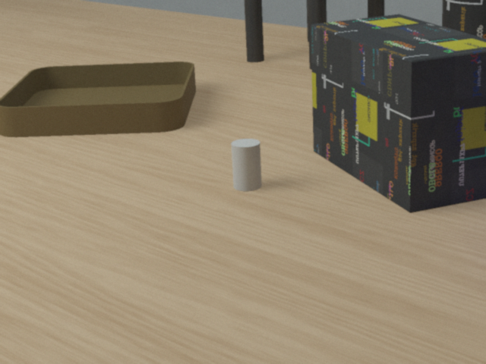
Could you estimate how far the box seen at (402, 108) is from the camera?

Roughly 52.1 cm.

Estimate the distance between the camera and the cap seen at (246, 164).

Roughly 57.2 cm.

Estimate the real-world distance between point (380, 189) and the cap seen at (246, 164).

Roughly 7.9 cm.

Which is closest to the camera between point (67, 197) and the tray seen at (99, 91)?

Point (67, 197).

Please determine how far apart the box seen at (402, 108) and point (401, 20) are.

Roughly 11.0 cm.

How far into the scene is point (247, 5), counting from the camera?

Roughly 89.4 cm.

